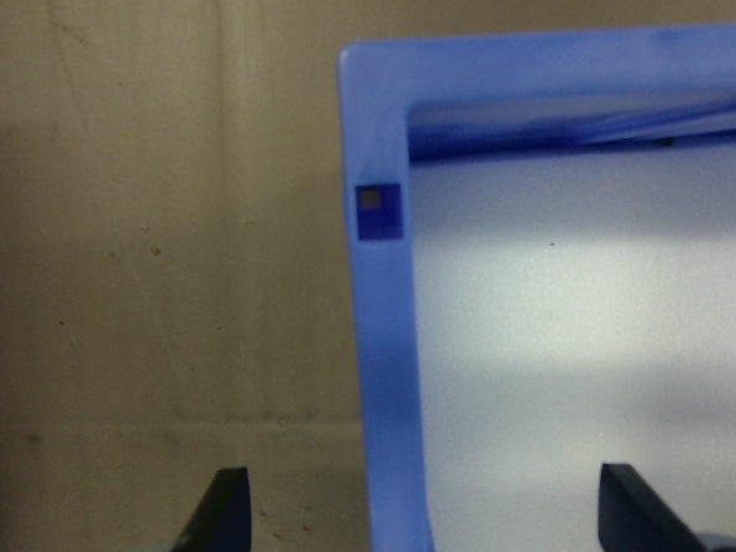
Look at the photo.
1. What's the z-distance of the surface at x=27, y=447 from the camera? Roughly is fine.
It's 25 cm away.
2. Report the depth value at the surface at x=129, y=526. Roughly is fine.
26 cm.
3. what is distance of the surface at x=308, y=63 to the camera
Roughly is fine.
Somewhere near 23 cm.
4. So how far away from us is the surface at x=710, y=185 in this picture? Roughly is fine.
Roughly 23 cm from the viewpoint.
